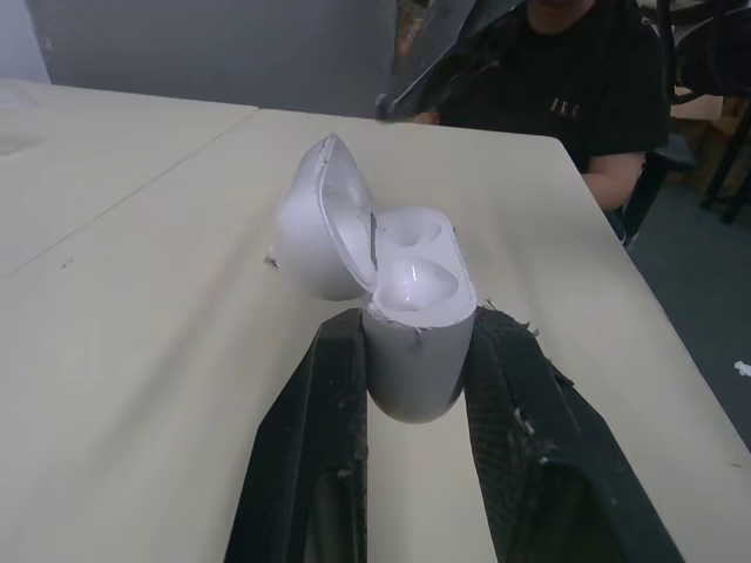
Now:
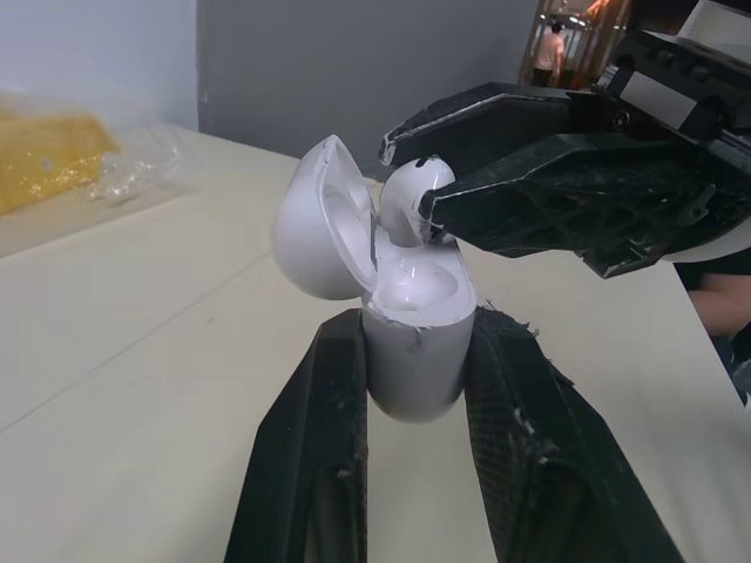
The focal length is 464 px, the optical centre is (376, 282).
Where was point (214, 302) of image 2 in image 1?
[70, 246]
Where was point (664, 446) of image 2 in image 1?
[559, 301]
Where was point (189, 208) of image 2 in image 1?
[37, 158]
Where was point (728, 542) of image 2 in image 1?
[617, 370]
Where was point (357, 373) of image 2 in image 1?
on the gripper
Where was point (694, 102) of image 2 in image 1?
out of view
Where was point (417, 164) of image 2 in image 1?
moved
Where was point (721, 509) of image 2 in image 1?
[611, 344]
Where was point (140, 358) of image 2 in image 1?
out of view
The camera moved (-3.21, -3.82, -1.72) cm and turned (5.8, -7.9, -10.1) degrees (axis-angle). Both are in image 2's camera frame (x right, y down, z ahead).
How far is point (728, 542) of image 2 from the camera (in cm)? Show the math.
Same point in image 1: (617, 370)
Lens distortion: small
Without the rotation = (617, 370) rotated by (-5.8, 7.9, 10.1) degrees = (688, 482)
Shift in y = 482 - 542 = -60 px
Pixels from centre = 482 - 282 = 200 px
Depth = (focal length × move down - pixels from centre × move ahead) / shift = (464 × (-3.82) - 200 × (-1.72)) / (-60) = (-1772.48 - (-344)) / (-60) = -1428.48 / (-60) = 23.8 cm
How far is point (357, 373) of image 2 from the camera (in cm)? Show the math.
Same point in image 1: it moves with the camera, so can't triangulate
Depth by eye ≈ 7.0 cm
